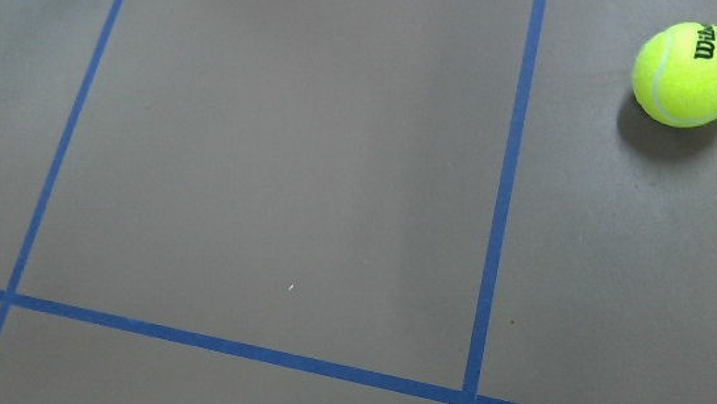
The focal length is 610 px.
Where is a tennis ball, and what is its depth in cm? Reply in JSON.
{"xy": [688, 79], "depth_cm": 38.5}
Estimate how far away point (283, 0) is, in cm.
54.9
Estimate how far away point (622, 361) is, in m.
0.397
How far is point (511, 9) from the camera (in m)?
0.496
